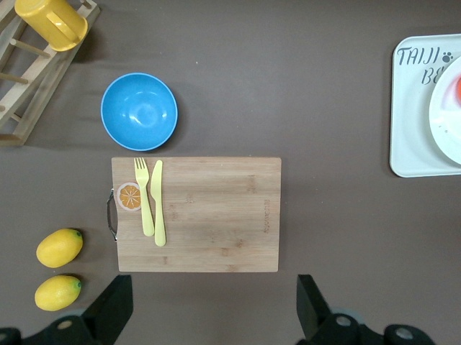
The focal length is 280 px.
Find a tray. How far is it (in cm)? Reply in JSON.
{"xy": [410, 107], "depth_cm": 53.7}
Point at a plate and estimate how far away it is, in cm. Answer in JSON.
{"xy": [448, 118], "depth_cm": 54.0}
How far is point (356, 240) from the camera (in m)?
0.578
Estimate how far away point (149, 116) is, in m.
0.524
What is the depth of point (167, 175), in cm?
54.3
